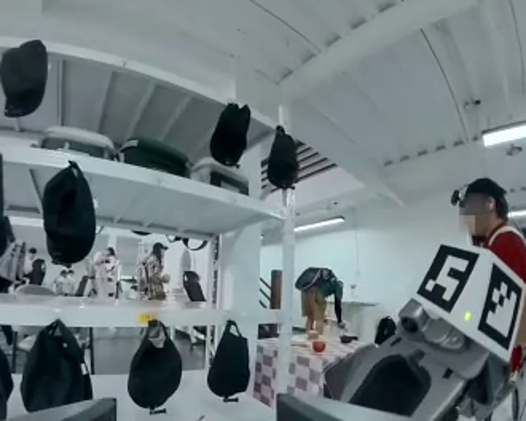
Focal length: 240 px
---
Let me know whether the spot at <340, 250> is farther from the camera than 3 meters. yes
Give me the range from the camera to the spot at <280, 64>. about 2.06 meters
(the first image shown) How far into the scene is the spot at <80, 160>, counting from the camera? about 0.55 meters
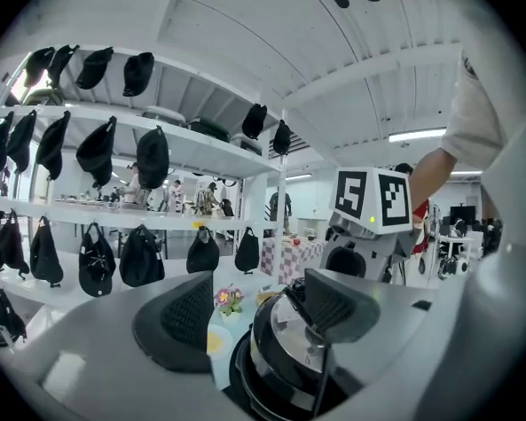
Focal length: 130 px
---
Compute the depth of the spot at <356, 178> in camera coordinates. about 0.13 meters
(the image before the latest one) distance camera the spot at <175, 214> about 1.04 meters
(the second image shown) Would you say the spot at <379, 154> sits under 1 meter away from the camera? no
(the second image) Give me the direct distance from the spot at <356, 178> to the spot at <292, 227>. about 4.58 meters
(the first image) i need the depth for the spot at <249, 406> about 0.79 meters
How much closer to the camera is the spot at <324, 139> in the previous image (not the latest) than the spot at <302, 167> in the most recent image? 1.62 meters
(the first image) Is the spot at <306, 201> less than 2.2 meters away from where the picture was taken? no
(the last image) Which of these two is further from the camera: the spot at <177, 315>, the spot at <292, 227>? the spot at <292, 227>
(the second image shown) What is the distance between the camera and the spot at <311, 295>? about 0.08 meters
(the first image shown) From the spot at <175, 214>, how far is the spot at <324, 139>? about 2.14 meters
